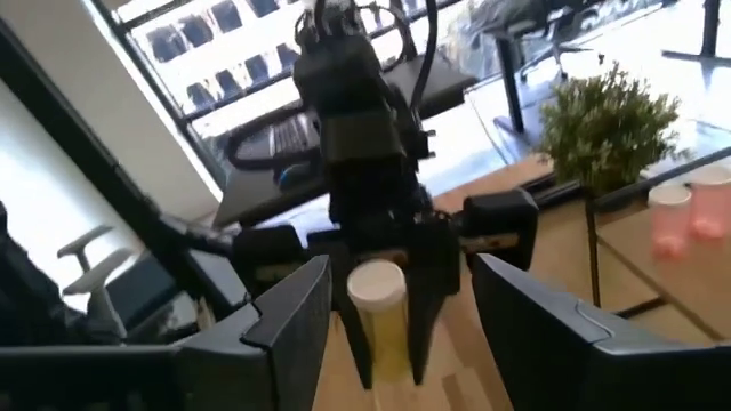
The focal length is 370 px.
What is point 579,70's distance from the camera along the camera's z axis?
299.5 centimetres

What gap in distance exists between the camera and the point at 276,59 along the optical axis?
3115 mm

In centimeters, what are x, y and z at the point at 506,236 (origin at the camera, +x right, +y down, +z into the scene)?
(8.5, 2.0, 23.6)

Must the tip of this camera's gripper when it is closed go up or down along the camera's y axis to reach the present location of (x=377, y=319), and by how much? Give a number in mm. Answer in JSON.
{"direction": "down", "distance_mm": 34}

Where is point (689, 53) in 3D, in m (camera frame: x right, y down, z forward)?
(2.265, -1.089, 2.623)

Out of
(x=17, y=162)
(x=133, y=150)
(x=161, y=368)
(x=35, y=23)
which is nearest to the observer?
(x=161, y=368)

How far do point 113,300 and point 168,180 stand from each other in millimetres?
2009

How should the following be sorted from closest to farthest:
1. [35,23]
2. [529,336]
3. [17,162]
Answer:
[529,336]
[17,162]
[35,23]

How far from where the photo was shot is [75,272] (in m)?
1.56

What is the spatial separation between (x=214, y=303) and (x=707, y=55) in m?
3.40

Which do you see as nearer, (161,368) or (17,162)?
(161,368)

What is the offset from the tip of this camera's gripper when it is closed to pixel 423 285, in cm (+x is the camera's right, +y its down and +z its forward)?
(1.8, 2.7, 9.9)

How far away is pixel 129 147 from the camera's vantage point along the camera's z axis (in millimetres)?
2983

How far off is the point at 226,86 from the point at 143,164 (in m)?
0.96

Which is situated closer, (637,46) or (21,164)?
(21,164)

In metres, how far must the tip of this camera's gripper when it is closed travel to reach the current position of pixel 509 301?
0.03

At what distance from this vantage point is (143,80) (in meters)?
2.86

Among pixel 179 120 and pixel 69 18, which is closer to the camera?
pixel 69 18

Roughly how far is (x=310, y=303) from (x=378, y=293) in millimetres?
94

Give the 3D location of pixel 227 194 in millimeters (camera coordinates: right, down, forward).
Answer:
(-436, -31, 1105)

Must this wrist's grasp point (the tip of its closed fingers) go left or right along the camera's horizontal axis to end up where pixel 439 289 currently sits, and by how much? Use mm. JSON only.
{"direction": "right", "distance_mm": 27}

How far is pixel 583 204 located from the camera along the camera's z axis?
24.27 inches

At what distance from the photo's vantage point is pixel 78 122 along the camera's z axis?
0.46m

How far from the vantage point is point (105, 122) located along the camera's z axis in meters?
2.85

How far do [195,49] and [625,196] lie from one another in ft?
10.91

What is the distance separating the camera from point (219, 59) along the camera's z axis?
9.928ft

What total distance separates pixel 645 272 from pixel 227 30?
3306 millimetres
